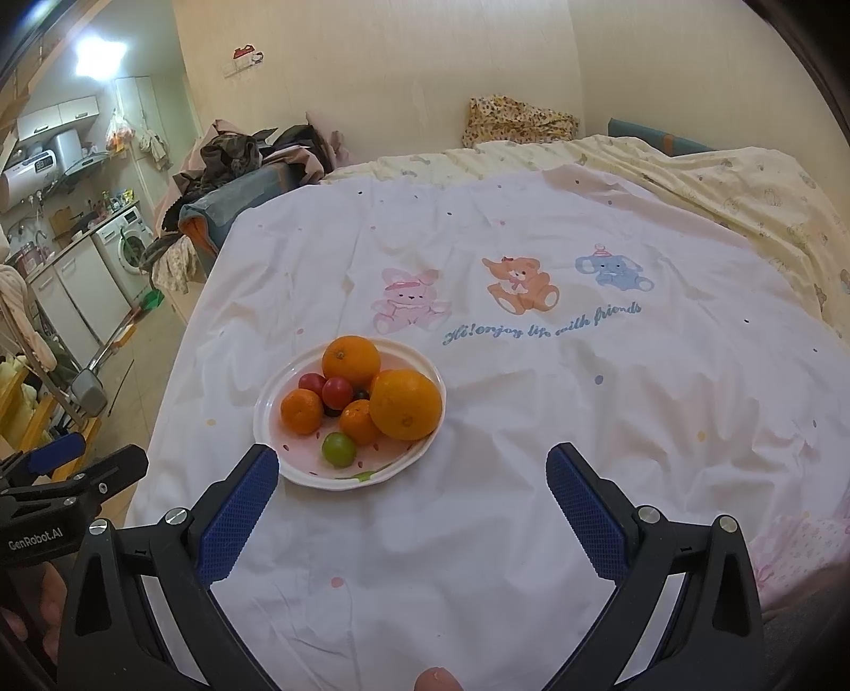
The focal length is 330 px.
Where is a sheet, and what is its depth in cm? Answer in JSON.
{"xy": [612, 322], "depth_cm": 34.0}
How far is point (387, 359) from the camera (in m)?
0.37
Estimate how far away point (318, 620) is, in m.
0.17
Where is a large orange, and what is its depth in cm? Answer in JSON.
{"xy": [405, 404], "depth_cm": 26.1}
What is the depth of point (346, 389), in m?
0.31
